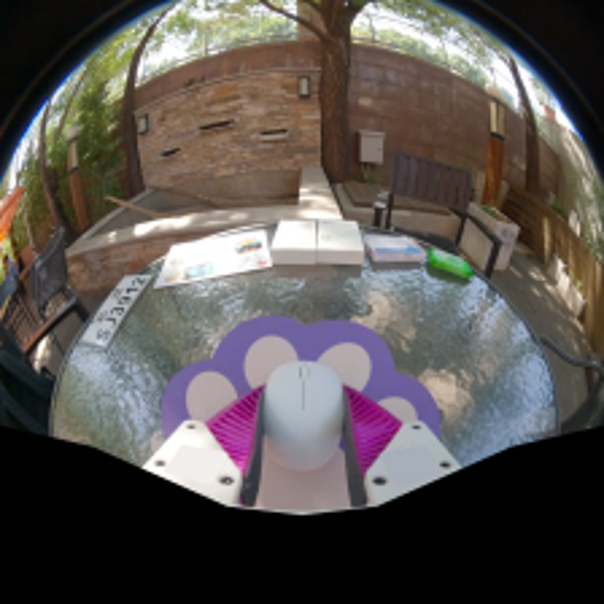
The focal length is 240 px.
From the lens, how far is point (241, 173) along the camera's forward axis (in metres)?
2.662

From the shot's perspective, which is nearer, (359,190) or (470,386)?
(470,386)

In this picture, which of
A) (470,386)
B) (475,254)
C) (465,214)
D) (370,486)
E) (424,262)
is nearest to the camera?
(370,486)

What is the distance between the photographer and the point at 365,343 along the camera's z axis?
25.9cm

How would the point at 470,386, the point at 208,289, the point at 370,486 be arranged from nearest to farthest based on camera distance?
the point at 370,486 → the point at 470,386 → the point at 208,289

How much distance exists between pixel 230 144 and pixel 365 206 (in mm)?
1885

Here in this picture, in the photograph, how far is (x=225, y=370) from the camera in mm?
235

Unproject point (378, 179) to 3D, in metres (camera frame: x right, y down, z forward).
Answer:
(1.067, -1.703, 2.860)

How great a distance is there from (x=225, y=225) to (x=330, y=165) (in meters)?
1.944

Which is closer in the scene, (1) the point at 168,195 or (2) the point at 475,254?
(2) the point at 475,254

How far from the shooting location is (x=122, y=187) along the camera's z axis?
230.1 cm

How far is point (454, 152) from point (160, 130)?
4.239 m

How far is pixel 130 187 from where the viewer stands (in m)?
2.497

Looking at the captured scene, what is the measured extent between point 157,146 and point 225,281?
3419 mm

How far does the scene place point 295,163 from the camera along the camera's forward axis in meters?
2.577

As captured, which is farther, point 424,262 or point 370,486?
point 424,262

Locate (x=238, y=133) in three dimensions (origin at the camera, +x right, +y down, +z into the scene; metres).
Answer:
(-0.788, -2.071, 2.283)

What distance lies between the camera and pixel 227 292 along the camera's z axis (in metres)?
0.334

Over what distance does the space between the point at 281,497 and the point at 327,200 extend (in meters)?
1.523

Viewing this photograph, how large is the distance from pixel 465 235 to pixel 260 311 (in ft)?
7.946

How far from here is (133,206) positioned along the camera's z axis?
208.3cm

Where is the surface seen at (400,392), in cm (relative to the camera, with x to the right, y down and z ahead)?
(9.8, 9.2, 21.0)

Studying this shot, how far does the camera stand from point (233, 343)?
0.262 meters
